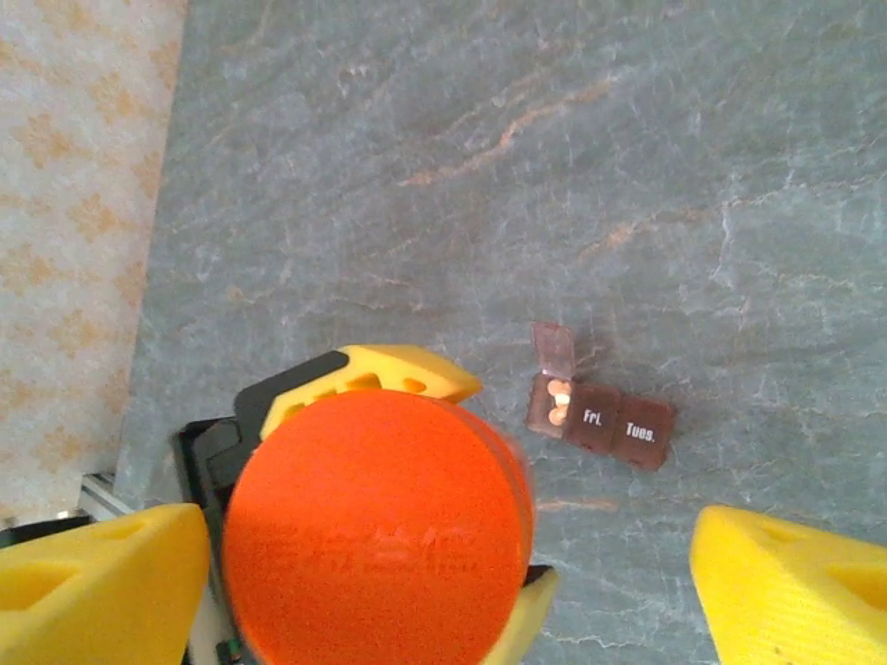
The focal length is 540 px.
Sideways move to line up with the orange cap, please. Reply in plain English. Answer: 1.1cm left, roughly.
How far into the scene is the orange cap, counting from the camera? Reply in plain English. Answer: Depth: 8.7cm.
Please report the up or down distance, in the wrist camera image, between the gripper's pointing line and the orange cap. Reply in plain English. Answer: Nudge it 0.6cm up.
